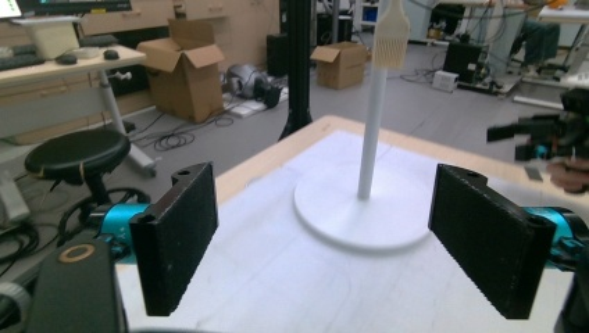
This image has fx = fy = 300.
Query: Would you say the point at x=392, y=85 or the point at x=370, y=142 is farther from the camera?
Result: the point at x=392, y=85
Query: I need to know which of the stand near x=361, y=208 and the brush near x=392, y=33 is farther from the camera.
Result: the stand
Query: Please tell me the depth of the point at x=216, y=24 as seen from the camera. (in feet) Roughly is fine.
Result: 9 feet
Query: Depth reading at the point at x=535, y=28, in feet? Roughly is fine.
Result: 10 feet
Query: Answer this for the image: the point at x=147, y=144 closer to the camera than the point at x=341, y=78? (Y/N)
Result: Y
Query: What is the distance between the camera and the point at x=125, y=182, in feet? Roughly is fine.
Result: 5 feet
